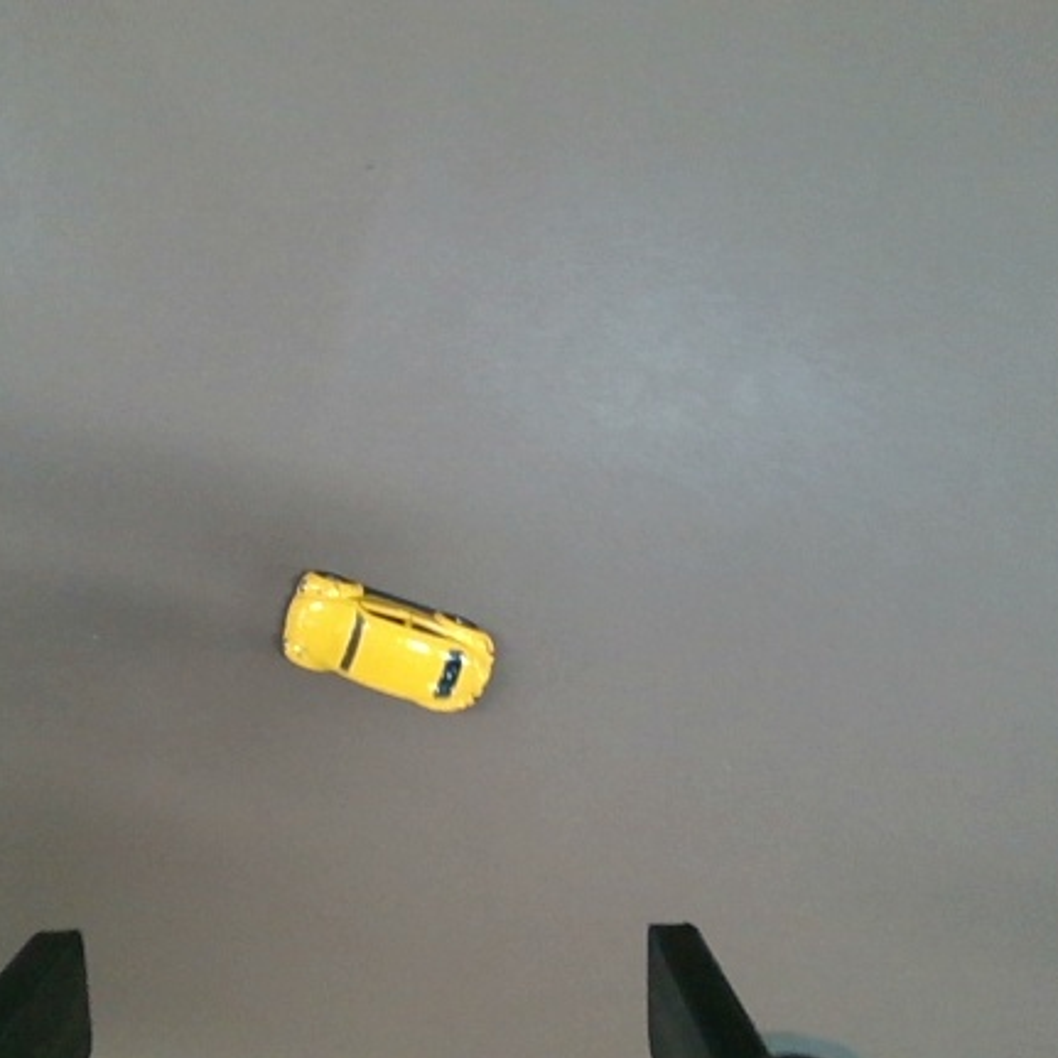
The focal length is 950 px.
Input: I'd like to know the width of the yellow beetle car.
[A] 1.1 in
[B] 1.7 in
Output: B
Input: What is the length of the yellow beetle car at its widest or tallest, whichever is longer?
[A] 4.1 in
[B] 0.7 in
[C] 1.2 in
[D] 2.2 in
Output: A
